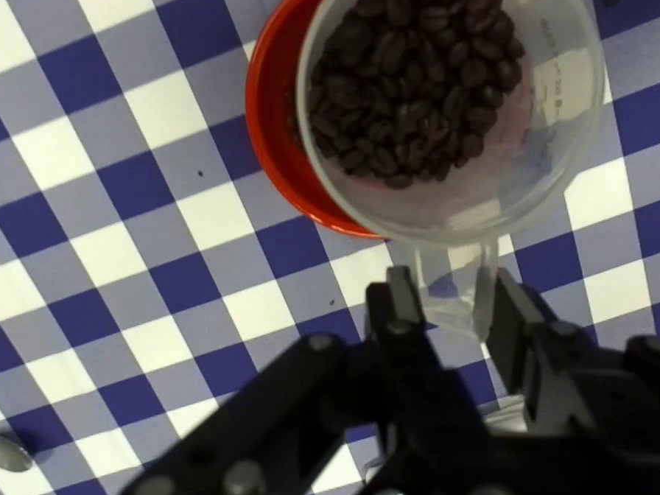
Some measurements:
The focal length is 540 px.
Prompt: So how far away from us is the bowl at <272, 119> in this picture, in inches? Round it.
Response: 13 in.

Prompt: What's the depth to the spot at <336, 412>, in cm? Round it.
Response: 12 cm.

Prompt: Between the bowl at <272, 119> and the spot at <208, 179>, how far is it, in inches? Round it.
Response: 3 in.

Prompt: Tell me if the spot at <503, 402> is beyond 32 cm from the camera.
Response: Yes.

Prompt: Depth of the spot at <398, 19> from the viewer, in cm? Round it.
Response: 17 cm.

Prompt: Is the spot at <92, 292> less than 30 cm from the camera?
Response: No.

